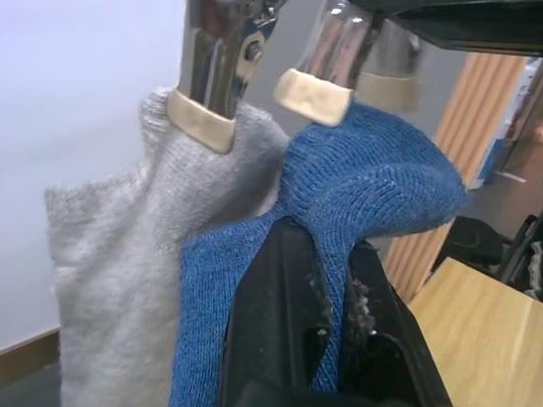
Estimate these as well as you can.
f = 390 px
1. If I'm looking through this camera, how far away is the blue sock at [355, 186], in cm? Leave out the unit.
8.2
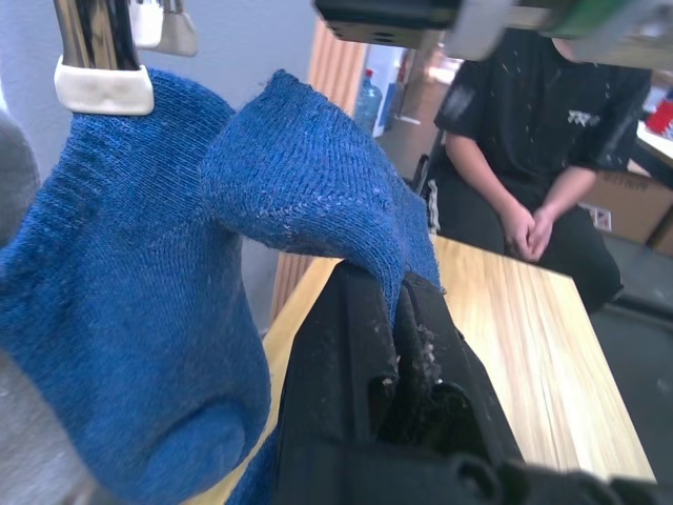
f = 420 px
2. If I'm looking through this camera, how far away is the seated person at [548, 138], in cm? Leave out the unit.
91.9
